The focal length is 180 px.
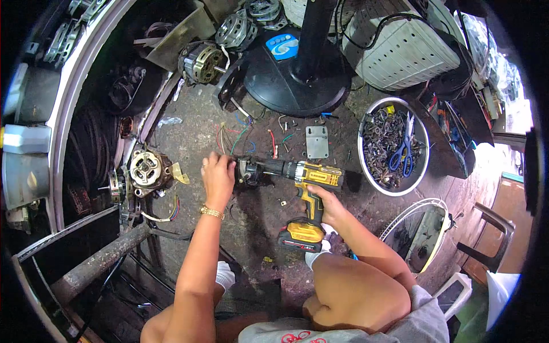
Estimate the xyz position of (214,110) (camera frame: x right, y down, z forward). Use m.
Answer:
(-0.174, -0.200, 0.531)

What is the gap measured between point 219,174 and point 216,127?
0.668 feet

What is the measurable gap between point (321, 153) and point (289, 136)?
0.358 feet

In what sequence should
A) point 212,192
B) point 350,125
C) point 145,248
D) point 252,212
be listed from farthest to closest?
point 145,248
point 252,212
point 350,125
point 212,192

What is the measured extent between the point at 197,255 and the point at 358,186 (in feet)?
1.718

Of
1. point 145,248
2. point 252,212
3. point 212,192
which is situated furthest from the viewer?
point 145,248

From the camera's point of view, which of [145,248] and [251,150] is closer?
[251,150]

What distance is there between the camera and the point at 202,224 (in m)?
0.352

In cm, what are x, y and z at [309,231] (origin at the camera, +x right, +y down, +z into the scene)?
(10.1, 14.2, 40.2)

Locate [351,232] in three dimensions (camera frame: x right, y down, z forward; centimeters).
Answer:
(19.0, 13.7, 35.4)

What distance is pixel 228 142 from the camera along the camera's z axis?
0.546 m

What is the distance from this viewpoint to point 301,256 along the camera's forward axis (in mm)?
588

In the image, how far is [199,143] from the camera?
55.3cm

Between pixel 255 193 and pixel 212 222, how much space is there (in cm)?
21.4

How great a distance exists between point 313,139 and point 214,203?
1.086 feet

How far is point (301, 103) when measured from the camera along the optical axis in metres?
0.456

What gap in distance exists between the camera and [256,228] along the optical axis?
0.583 meters

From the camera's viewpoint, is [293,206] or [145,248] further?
[145,248]

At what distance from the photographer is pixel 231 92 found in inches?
20.09

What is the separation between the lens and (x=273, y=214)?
21.96 inches

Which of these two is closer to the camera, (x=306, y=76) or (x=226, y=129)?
(x=306, y=76)

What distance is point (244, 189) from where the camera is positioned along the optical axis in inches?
22.00

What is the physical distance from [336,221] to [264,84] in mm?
400
